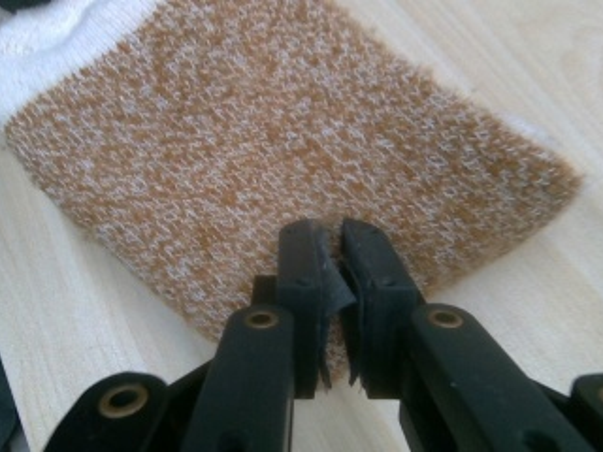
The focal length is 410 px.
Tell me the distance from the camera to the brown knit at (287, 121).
roughly 11.6 centimeters
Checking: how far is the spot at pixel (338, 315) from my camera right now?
roughly 9.3 centimeters
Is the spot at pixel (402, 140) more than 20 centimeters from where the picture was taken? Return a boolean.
false
